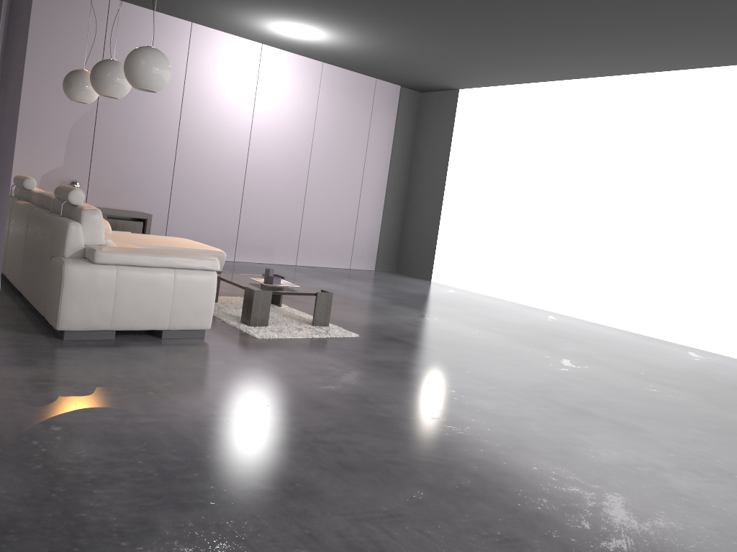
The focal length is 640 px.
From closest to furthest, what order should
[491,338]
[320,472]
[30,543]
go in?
[30,543], [320,472], [491,338]

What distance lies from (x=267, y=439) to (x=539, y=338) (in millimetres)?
3934

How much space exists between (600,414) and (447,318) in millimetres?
2808

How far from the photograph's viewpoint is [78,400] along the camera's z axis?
2.71m

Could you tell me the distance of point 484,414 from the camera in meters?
3.33

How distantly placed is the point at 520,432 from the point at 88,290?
97.5 inches

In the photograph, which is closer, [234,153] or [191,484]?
[191,484]

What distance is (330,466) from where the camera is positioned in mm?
2400

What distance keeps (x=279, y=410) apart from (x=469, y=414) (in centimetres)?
100

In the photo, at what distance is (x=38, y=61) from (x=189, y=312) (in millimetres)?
4650

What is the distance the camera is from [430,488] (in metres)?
2.33

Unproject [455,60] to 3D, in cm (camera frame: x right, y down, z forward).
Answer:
(111, -234, 810)

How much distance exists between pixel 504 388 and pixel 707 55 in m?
4.60

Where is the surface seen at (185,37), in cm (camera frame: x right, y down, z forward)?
(-230, -261, 800)

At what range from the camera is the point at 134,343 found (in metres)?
3.77

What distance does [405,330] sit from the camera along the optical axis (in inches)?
214

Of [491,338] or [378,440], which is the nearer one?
[378,440]

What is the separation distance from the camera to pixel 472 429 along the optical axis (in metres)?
3.06

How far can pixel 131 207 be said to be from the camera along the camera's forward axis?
7.87 meters

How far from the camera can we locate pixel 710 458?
313 cm

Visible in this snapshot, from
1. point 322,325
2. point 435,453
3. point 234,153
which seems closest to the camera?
point 435,453

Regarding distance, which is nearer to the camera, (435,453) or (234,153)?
(435,453)

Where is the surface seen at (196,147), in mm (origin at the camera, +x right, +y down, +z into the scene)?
(-2238, -1259, 8275)
